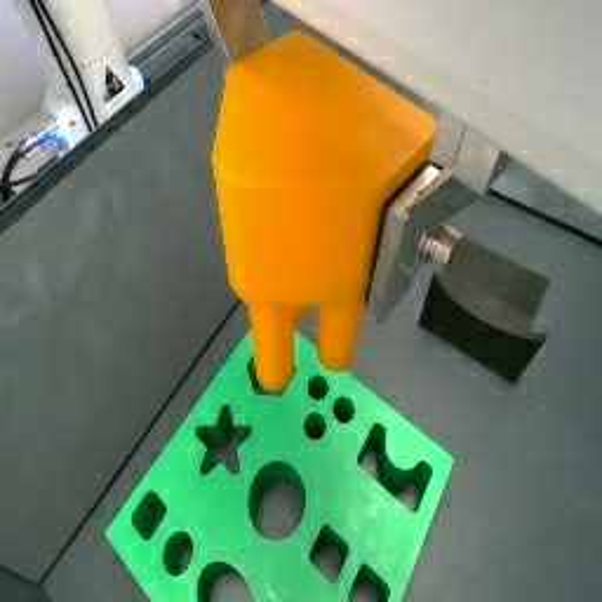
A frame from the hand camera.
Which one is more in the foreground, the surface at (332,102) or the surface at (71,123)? The surface at (332,102).
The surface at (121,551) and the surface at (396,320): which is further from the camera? The surface at (396,320).
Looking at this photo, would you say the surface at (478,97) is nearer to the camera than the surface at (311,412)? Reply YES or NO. YES.
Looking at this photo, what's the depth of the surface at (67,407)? Around 37.1 centimeters.
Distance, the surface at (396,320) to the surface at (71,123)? Around 52.4 centimeters.
